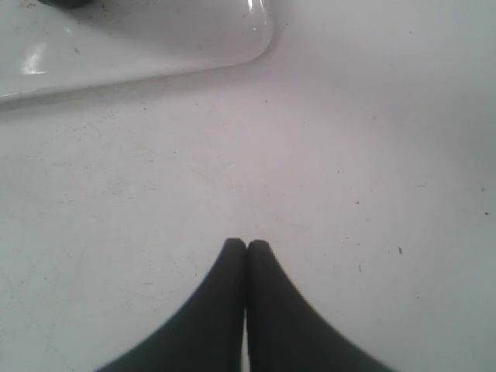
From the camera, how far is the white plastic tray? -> Around 0.302 m.
